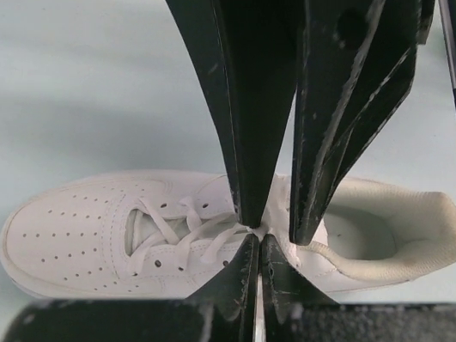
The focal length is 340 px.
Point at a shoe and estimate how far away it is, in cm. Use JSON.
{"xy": [382, 235], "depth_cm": 26.2}
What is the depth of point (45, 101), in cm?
26.4
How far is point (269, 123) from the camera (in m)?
0.13
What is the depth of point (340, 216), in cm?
27.0
